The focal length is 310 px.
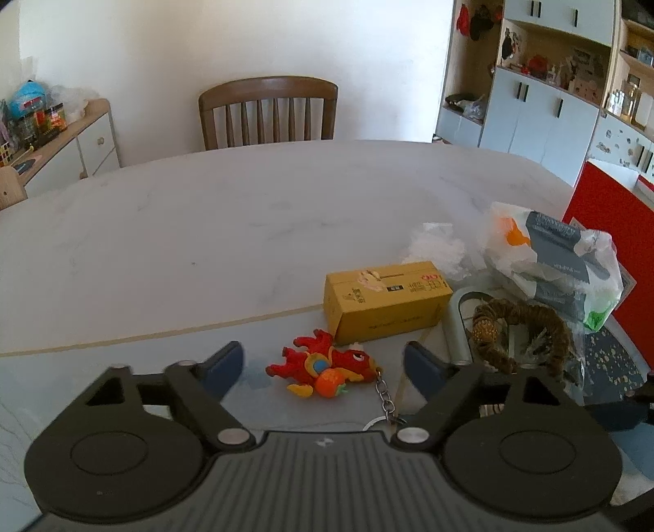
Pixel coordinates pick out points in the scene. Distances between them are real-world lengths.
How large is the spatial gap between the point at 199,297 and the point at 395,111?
1195mm

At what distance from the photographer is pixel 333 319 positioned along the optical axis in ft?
0.565

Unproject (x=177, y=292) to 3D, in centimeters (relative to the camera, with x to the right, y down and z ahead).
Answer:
(-10.4, 1.4, 20.1)

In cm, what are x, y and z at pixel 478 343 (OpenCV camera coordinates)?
(8.7, 3.9, 15.2)

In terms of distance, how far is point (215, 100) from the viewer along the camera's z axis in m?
0.780

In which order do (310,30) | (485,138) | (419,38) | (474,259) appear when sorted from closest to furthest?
(474,259)
(310,30)
(419,38)
(485,138)

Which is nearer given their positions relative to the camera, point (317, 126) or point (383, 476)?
point (383, 476)

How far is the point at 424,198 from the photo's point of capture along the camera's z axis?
317mm

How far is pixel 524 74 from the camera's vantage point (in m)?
1.567

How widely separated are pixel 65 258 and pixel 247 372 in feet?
0.750

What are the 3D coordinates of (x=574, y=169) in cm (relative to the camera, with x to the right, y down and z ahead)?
(169.2, -70.2, 145.4)

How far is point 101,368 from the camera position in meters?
0.148

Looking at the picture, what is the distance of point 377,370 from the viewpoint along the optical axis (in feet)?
0.540

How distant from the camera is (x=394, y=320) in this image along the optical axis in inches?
6.82

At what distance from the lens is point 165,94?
79.1cm

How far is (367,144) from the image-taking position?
1.404 feet

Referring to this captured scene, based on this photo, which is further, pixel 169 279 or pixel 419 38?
pixel 419 38

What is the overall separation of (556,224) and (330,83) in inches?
36.46

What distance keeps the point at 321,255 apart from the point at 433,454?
0.194 meters

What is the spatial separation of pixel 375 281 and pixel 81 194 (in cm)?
39.8

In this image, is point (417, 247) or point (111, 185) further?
point (111, 185)

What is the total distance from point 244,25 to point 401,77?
629 mm

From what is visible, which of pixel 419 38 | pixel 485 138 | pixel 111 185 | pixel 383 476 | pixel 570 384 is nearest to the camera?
pixel 383 476
